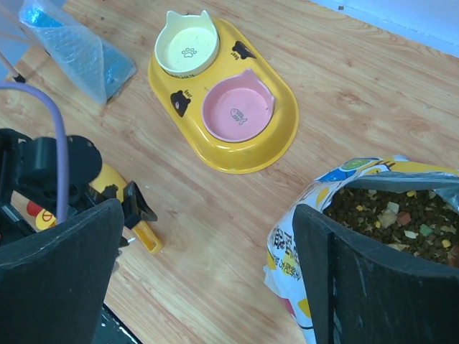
right shift needed to reach the yellow feeder tray located at (243,157)? Reply YES or NO.
YES
What's the along-axis gap between the gripper tips and the yellow feeder tray located at (243,157)? Measure in m.
around 0.279 m
